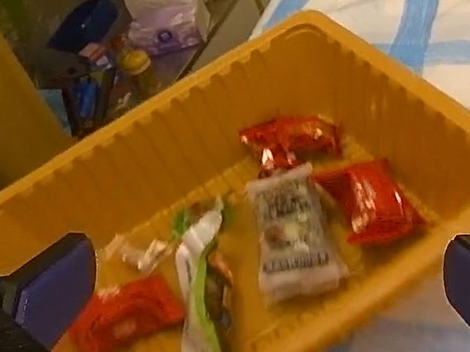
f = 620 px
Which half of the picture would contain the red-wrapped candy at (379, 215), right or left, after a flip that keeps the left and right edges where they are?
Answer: right
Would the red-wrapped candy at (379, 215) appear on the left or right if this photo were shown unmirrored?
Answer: right
